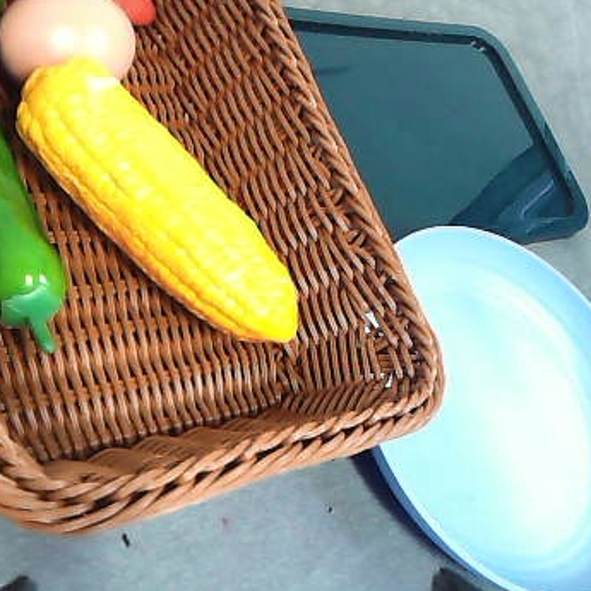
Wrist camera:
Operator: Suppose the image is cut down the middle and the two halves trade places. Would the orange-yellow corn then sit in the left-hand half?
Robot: no
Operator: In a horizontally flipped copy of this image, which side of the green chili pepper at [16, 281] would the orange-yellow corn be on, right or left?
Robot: left
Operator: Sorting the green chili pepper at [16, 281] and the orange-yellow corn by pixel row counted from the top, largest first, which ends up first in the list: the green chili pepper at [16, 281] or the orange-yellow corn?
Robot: the green chili pepper
